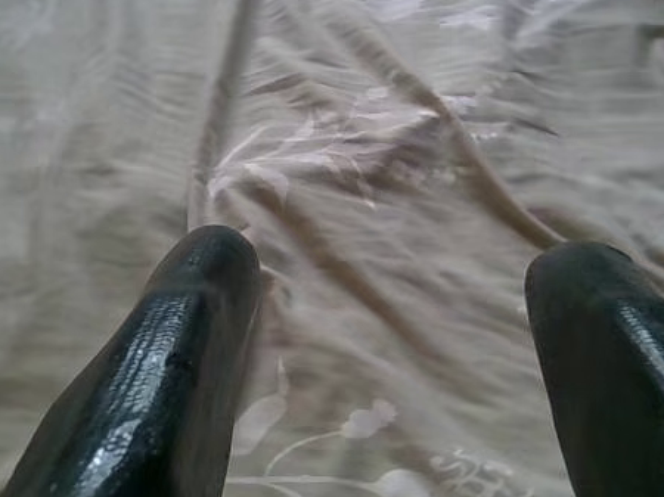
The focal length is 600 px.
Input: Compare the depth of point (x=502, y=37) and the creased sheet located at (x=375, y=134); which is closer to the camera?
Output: The creased sheet located at (x=375, y=134)
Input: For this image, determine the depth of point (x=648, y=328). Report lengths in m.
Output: Approximately 0.068m
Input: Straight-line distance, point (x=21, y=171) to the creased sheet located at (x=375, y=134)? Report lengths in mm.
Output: Approximately 230mm
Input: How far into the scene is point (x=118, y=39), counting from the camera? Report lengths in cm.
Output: Approximately 46.0cm
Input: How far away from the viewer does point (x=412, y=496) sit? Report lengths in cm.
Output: Approximately 26.5cm
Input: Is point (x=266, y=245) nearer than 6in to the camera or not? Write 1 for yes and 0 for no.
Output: 0
